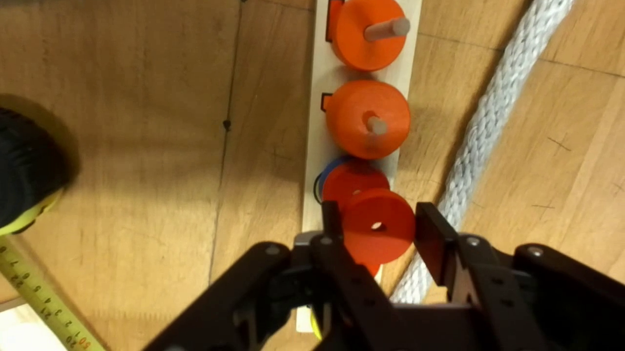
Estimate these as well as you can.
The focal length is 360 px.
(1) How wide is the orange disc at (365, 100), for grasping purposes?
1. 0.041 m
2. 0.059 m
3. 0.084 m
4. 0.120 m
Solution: 1.
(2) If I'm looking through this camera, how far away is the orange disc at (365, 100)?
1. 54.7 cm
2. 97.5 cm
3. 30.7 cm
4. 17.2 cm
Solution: 4.
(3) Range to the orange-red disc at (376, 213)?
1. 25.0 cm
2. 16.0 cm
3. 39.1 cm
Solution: 2.
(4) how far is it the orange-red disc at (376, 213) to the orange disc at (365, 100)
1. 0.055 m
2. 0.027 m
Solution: 1.
